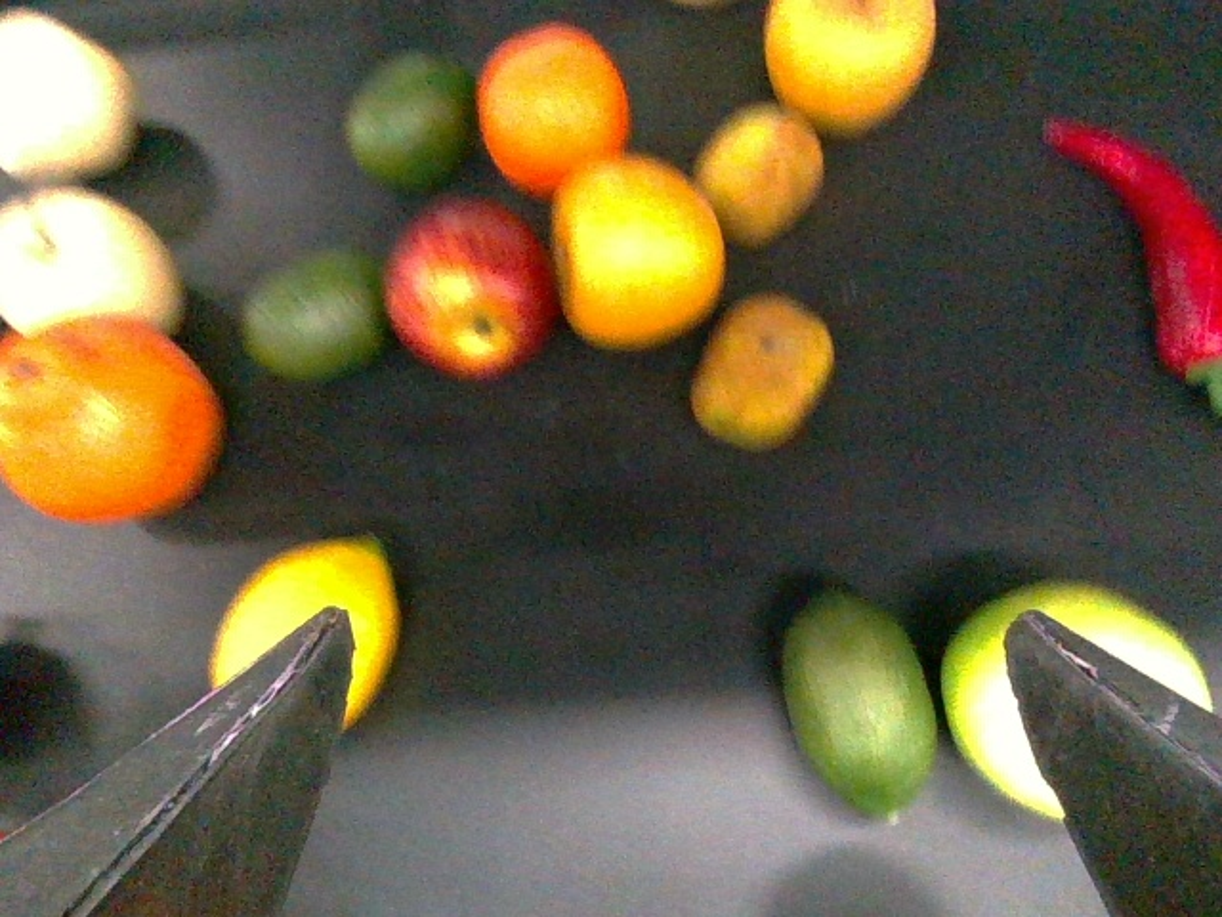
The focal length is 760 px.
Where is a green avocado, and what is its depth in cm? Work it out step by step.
Pixel: (860, 702)
Opposite edges: (822, 592), (894, 816)
Apparent span = √((894 − 822)² + (816 − 592)²) = 235 px
Actual span ≈ 7.8 cm
Distance from the camera = focal length × actual span / apparent span = 760 × 7.8 / 235 = 25.2 cm
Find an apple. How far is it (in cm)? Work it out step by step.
Pixel: (472, 287)
Opposite edges: (421, 218), (518, 364)
Apparent span = √((518 − 421)² + (364 − 218)²) = 175 px
Actual span ≈ 7.3 cm
Distance from the camera = focal length × actual span / apparent span = 760 × 7.3 / 175 = 31.7 cm
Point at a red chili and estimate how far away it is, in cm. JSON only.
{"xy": [1163, 230], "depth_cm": 33.5}
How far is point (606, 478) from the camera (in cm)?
34.1
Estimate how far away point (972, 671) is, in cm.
25.5
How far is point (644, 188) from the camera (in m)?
0.30
